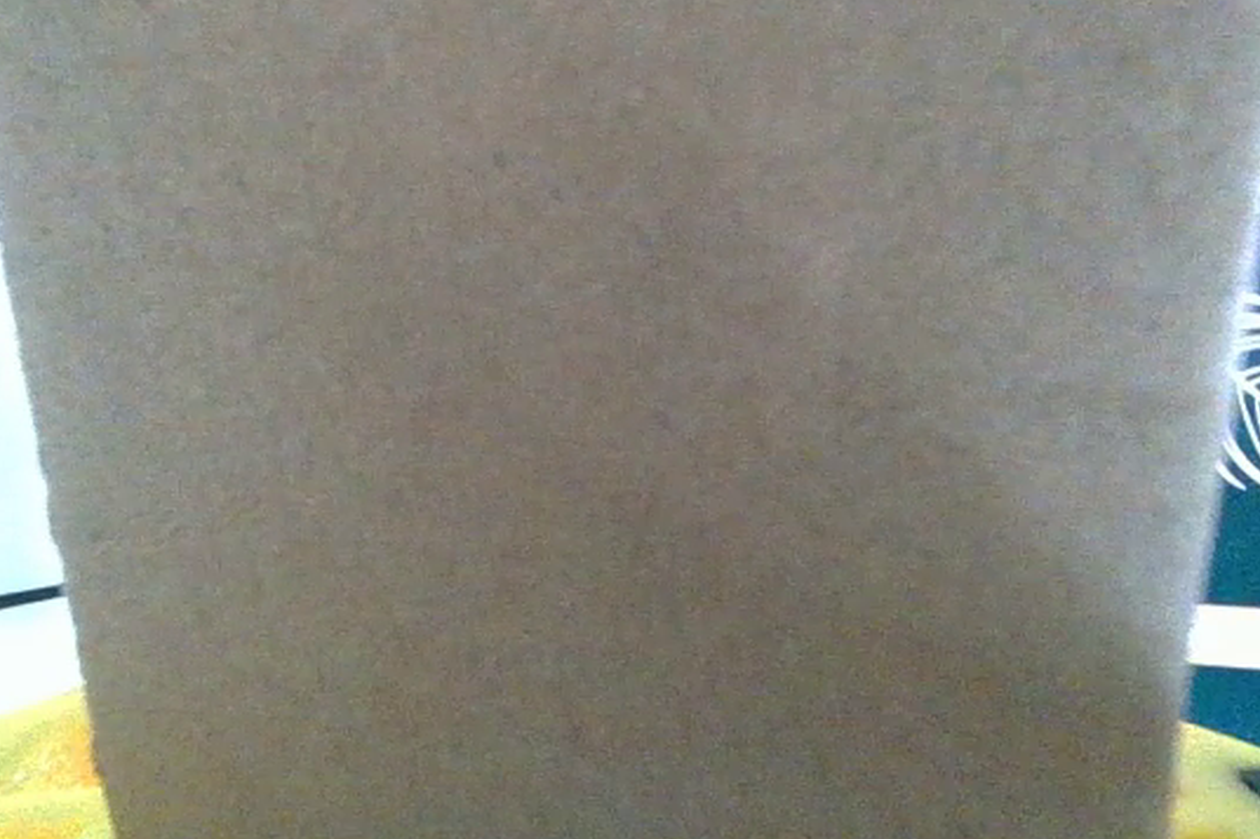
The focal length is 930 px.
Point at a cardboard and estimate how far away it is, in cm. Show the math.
Location: (607, 323)
Edges: (17, 319), (1232, 319)
Size in the image = 1232 − 17 = 1215 px
Real size ≈ 6.8 cm
Depth = focal length × real size ÷ size in the image = 930 × 6.8 ÷ 1215 = 5.2 cm
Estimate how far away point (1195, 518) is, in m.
0.05
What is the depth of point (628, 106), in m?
0.05
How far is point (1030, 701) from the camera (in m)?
0.06
